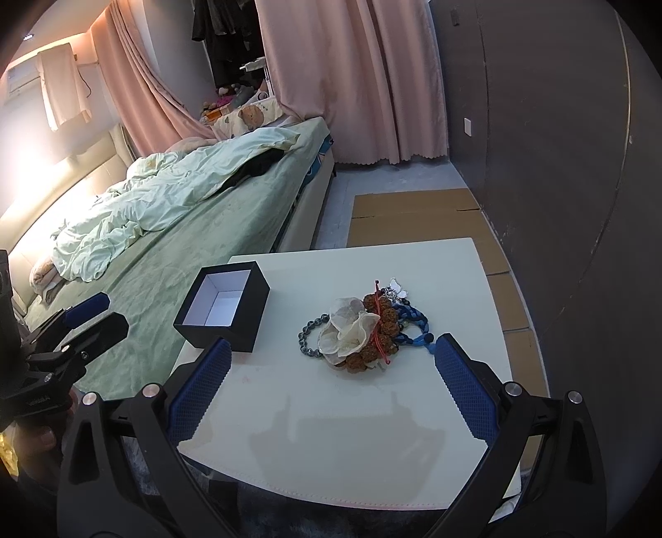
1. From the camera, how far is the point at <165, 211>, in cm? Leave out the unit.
72.5
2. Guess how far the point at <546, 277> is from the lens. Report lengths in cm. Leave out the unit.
55.9
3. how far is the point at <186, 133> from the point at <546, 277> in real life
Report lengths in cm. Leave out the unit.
236.7
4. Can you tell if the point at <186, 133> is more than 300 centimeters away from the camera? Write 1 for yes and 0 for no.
0
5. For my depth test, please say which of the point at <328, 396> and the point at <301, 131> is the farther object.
point at <301, 131>
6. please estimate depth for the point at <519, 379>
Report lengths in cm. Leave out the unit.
53.1
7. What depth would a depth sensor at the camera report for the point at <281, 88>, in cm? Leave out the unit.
124.1
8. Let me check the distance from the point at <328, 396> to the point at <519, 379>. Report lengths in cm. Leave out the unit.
64.4
